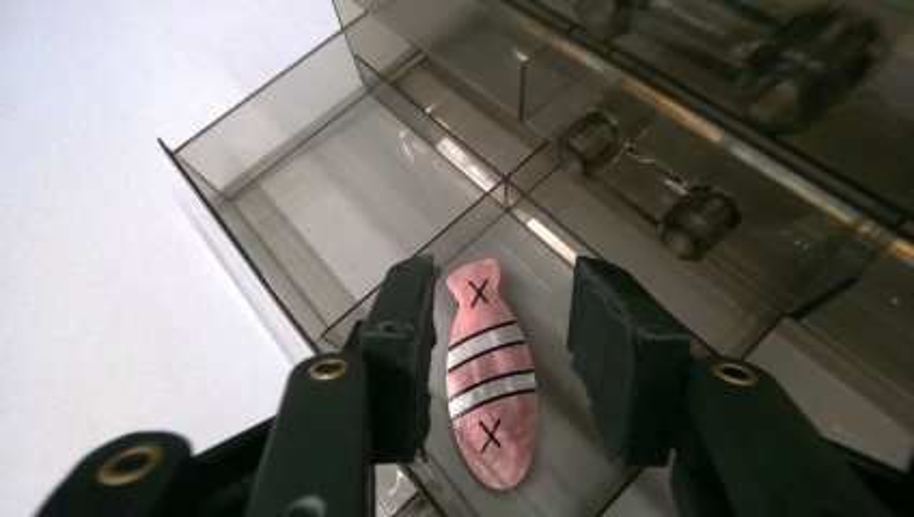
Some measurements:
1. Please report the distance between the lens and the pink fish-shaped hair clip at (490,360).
106 millimetres
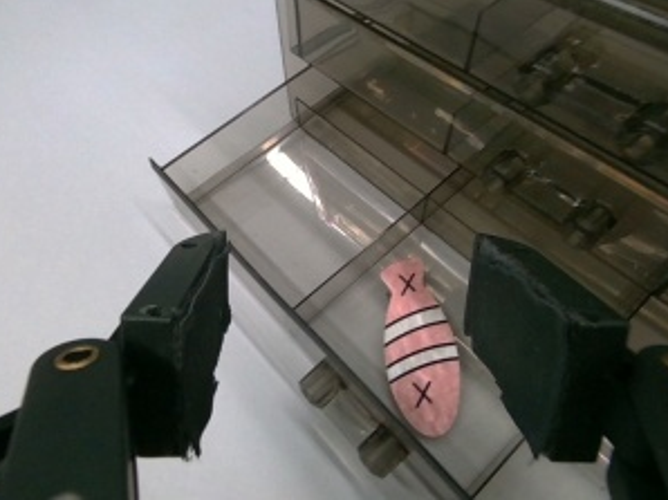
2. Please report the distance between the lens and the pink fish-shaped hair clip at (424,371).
153 millimetres
